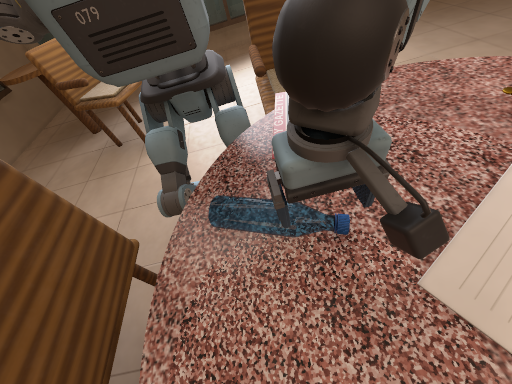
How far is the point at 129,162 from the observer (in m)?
1.99

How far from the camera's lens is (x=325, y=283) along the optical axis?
1.076ft

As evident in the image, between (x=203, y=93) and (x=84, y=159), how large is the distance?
6.887 feet

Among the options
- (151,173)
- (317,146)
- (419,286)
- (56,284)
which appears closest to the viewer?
(317,146)

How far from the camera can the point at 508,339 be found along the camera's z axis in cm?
24.7

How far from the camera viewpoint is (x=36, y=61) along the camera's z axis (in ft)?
5.15

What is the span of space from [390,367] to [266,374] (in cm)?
15.7

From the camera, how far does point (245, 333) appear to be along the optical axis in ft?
1.02

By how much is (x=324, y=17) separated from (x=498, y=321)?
1.313 feet

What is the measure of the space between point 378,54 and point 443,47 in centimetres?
300.6

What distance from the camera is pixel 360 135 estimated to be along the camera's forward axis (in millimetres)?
158

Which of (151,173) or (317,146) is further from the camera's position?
(151,173)

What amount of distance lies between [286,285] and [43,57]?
2446 millimetres

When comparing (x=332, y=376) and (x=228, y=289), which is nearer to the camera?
(x=332, y=376)

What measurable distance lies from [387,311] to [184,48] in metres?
0.73

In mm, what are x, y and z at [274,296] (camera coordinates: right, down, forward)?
(30, 169, 332)

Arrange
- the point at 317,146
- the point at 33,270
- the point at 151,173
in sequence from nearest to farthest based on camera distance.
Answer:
the point at 317,146 < the point at 33,270 < the point at 151,173

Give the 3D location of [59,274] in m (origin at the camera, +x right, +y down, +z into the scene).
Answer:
(-0.468, 0.197, 0.490)

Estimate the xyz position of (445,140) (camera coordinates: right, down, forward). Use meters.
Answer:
(0.413, -0.112, 0.449)

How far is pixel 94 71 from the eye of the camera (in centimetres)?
57.1

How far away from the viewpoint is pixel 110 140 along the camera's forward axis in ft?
7.69

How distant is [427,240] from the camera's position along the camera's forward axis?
0.391 ft

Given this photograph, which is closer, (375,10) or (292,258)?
(375,10)
